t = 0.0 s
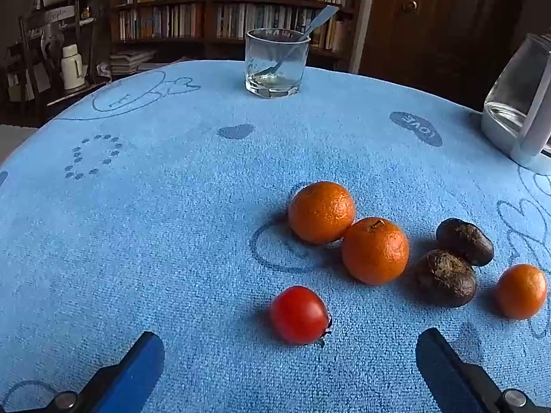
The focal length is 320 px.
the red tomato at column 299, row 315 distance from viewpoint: 13.7 cm.
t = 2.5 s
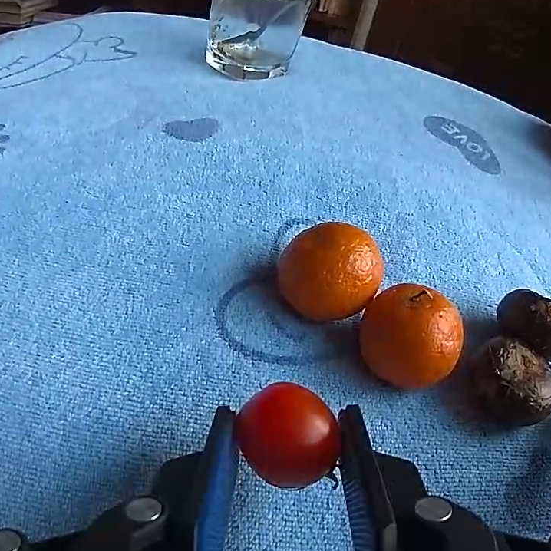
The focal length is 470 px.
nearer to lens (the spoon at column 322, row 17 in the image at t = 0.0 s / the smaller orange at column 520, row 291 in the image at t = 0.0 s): The smaller orange.
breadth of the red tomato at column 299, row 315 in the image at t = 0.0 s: 2.6 cm.
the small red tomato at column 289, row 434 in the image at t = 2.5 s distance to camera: 10.8 cm.
